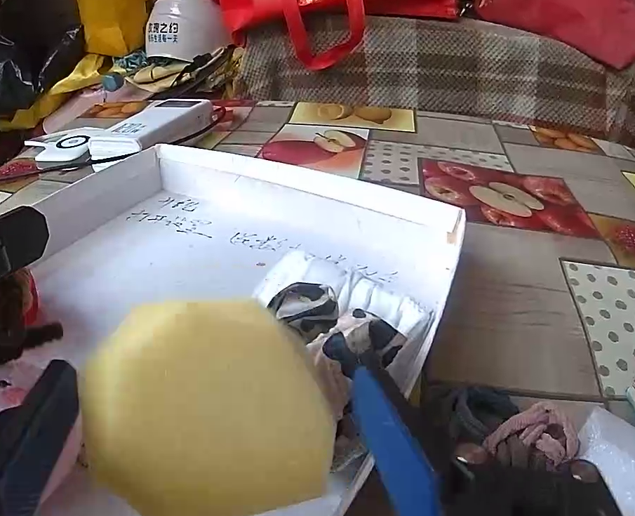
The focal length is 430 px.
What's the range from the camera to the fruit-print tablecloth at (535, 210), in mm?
About 336 millimeters

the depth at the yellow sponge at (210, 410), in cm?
About 9.6 centimeters

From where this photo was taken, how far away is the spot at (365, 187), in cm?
About 26.6 centimeters

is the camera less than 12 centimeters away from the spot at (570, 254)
No

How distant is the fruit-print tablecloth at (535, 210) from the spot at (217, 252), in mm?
About 264 millimeters

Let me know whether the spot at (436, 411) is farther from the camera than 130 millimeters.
Yes

